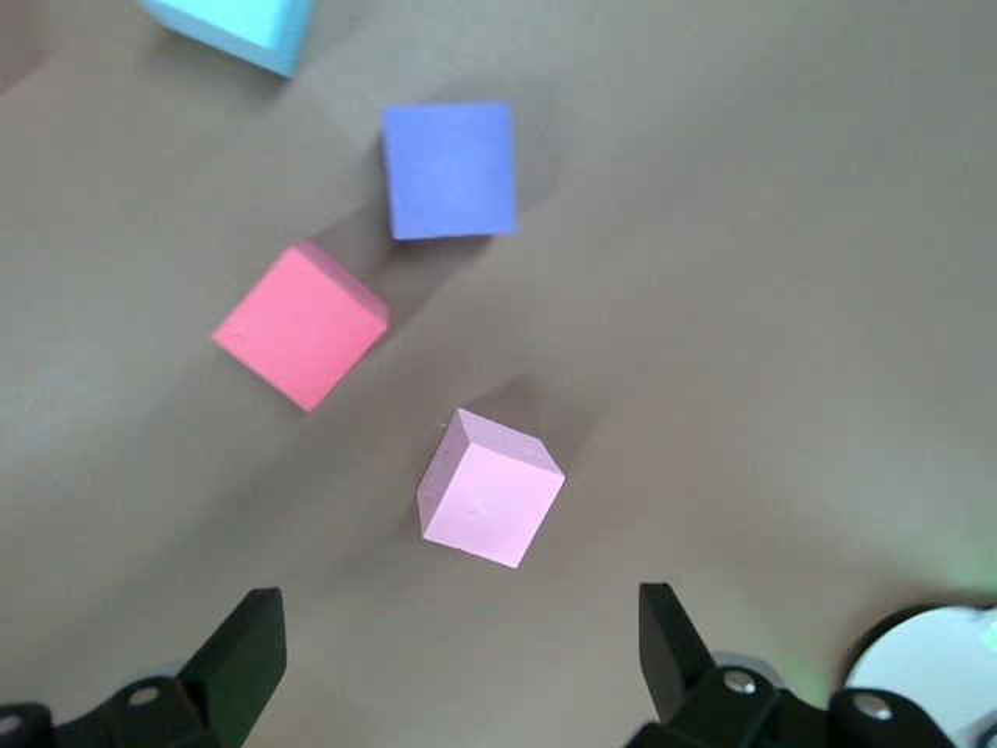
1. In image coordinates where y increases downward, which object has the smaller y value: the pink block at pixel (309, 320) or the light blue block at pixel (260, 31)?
the light blue block
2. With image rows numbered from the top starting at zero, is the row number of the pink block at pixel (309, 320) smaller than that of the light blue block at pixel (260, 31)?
no
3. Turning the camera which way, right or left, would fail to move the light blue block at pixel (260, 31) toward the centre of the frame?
right
